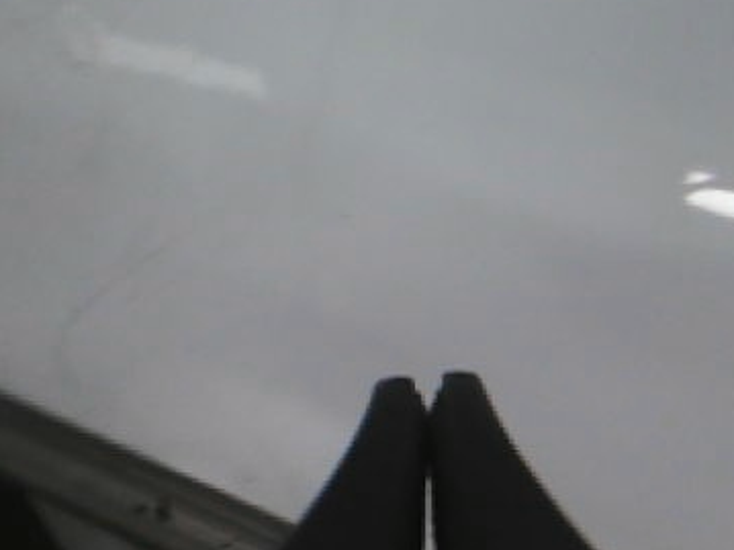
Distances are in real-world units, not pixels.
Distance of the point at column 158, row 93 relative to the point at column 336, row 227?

5.5 centimetres

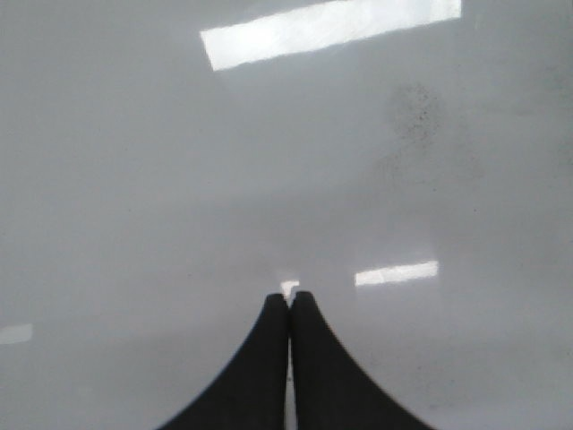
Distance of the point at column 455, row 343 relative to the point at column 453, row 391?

2.0 centimetres

